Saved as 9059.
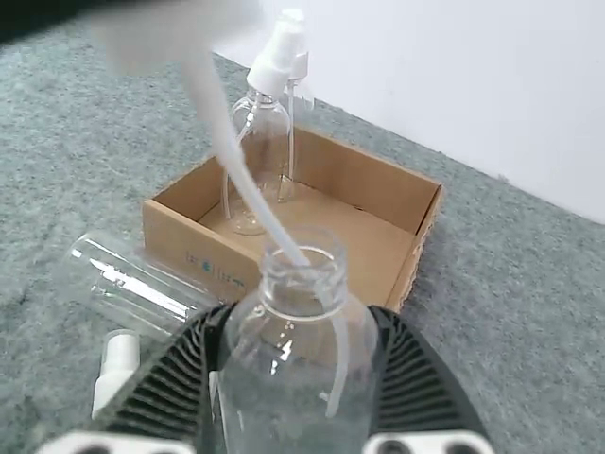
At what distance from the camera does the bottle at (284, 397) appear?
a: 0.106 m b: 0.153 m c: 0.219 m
a: 0.106 m
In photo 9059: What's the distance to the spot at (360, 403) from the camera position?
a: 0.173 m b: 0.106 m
b: 0.106 m
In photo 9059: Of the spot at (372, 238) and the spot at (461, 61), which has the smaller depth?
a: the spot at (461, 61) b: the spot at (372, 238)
b: the spot at (372, 238)
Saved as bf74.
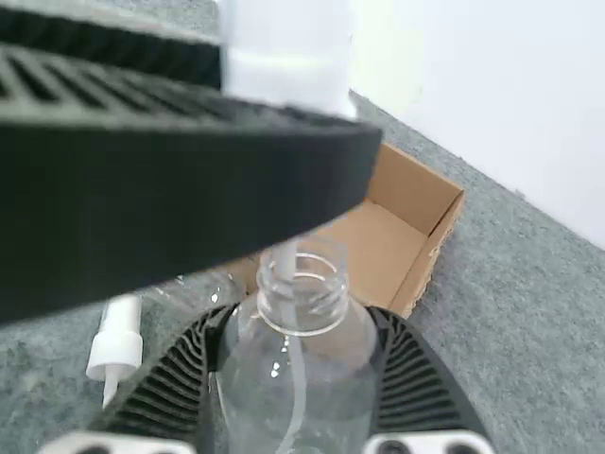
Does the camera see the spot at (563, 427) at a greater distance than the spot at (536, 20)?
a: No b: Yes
a: No
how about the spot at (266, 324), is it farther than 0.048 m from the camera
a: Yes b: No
a: Yes
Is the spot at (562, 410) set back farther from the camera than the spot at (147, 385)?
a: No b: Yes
b: Yes
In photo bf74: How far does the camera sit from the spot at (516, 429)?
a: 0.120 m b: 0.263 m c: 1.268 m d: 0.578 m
b: 0.263 m
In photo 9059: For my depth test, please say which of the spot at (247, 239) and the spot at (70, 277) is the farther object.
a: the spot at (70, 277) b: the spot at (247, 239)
b: the spot at (247, 239)
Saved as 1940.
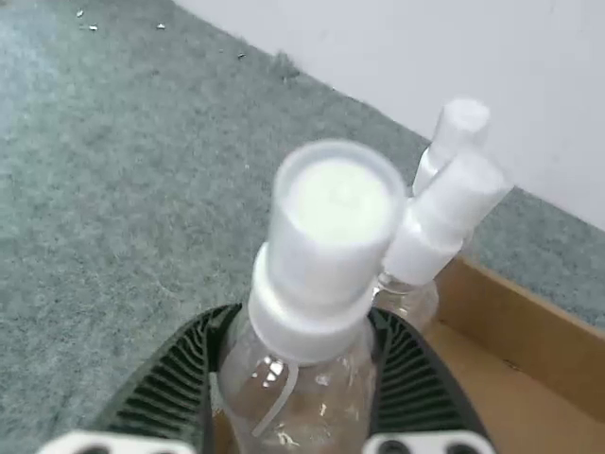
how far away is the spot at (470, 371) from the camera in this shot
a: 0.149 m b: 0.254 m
b: 0.254 m
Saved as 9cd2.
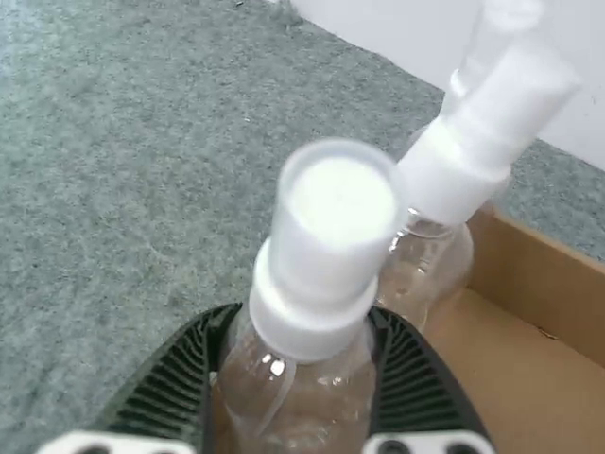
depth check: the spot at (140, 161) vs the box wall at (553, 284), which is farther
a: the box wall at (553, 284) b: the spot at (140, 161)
b: the spot at (140, 161)
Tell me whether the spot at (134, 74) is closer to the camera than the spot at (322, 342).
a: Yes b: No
b: No
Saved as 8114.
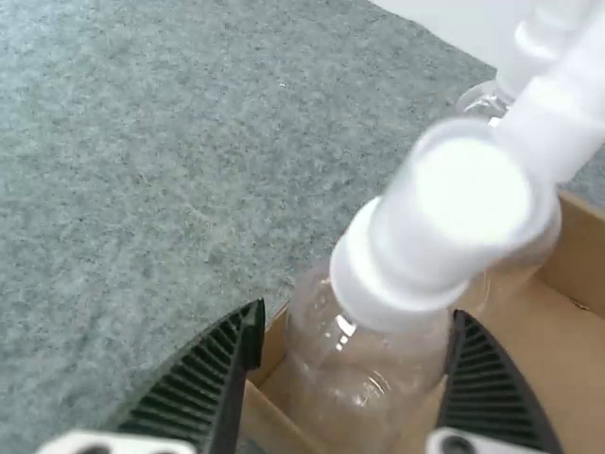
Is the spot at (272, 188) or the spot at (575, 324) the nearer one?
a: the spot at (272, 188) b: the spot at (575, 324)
b: the spot at (575, 324)
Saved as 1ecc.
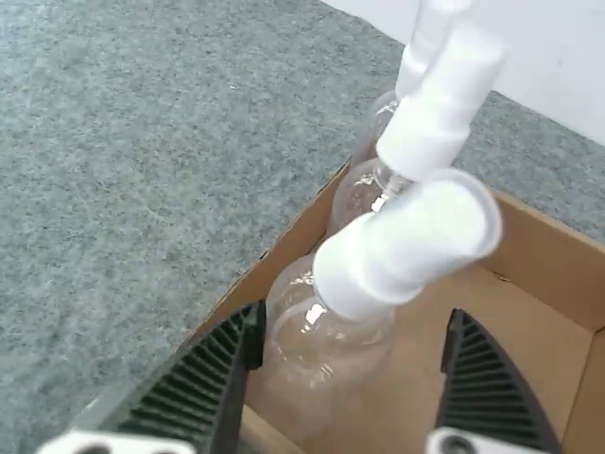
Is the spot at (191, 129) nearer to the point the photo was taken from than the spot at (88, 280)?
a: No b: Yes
a: No
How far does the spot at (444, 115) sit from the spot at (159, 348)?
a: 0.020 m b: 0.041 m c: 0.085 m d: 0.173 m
d: 0.173 m
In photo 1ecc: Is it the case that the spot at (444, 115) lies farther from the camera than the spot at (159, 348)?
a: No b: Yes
a: No
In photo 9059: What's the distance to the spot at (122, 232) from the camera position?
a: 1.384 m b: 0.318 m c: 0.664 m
b: 0.318 m
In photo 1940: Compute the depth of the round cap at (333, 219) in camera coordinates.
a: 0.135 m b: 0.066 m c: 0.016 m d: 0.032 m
b: 0.066 m
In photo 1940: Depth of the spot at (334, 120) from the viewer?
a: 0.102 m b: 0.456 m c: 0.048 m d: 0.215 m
b: 0.456 m
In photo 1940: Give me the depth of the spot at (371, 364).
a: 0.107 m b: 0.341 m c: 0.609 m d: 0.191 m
a: 0.107 m
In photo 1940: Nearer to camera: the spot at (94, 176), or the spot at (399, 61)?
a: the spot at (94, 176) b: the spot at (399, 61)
a: the spot at (94, 176)
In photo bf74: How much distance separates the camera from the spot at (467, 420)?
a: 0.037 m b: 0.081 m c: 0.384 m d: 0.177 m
b: 0.081 m
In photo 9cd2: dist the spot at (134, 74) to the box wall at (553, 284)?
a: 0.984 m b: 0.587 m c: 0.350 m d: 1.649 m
c: 0.350 m
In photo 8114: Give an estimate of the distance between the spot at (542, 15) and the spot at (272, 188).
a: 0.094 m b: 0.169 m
b: 0.169 m
